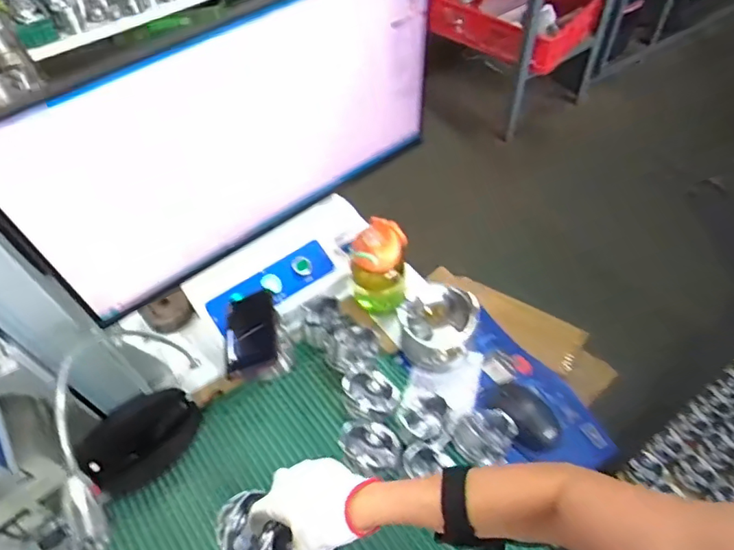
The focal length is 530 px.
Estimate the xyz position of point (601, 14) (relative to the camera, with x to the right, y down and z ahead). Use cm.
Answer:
(90.5, -100.5, 205.3)

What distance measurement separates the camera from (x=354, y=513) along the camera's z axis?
0.514 meters

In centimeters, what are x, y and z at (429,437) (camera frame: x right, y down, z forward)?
(8.7, 22.6, 73.9)

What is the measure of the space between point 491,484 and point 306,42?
53.1cm

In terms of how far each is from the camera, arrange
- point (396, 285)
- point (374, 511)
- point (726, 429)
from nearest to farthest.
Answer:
point (374, 511)
point (396, 285)
point (726, 429)

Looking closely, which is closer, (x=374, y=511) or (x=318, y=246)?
(x=374, y=511)

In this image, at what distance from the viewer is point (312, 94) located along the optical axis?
2.234 feet

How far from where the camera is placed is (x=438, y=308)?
83.4 cm

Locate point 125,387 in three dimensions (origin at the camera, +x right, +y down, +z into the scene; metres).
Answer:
(-0.331, 0.154, 0.727)

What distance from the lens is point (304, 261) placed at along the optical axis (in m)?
0.904

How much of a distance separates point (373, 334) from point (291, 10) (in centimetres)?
45.6

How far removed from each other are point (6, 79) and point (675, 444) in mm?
2225

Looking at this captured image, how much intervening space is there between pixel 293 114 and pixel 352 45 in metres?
0.124

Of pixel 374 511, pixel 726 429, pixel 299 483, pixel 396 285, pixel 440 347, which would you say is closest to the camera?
pixel 374 511

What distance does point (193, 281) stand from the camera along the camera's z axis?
2.901 feet

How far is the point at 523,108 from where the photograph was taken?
87.84 inches

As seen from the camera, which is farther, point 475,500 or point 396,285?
point 396,285

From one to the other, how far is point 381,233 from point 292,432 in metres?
0.321

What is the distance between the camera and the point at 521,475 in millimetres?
462

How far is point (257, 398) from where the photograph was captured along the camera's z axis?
808 mm

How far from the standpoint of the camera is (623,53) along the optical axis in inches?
91.75

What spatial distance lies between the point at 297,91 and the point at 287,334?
1.228 feet
